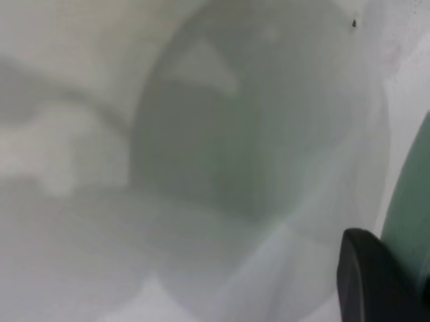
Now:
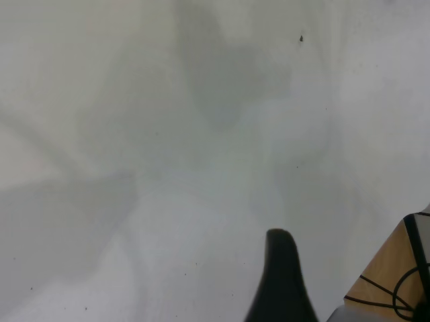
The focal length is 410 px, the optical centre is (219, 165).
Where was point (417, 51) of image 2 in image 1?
out of view
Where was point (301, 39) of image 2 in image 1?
[354, 25]
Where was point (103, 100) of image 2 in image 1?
[99, 123]
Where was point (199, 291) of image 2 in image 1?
out of view
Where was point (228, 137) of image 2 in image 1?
[264, 157]
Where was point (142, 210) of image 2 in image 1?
[155, 264]
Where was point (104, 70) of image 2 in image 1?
[98, 81]
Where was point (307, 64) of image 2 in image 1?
[360, 55]
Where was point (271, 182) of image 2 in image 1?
[316, 207]
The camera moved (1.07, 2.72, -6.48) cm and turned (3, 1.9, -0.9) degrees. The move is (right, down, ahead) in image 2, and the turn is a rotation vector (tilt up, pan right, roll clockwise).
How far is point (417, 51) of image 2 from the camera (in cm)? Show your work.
Same point in image 1: out of view, so can't triangulate
Depth by eye ~ 44.7 cm
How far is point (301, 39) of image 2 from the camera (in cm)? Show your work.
Same point in image 1: (354, 25)
Lens distortion: small
Corrected for the turn = (354, 25) rotated by (-3, -1.9, 0.9) degrees = (339, 52)
Shift in x = 339 - 301 = 38 px
Pixels from centre = 339 - 219 = 120 px
Depth = (focal length * move right - pixels from centre * move ahead) / shift = (410 * 1.07 - 120 * (-6.48)) / 38 = (438.7 - (-777.6)) / 38 = 1216.3 / 38 = 32.0 cm
